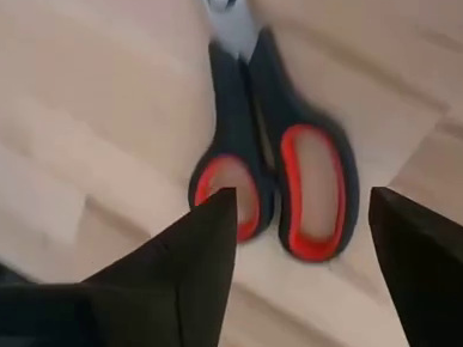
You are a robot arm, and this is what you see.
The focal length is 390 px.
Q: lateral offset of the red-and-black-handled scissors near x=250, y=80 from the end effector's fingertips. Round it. 2 cm left
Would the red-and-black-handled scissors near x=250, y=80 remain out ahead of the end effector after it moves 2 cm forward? yes
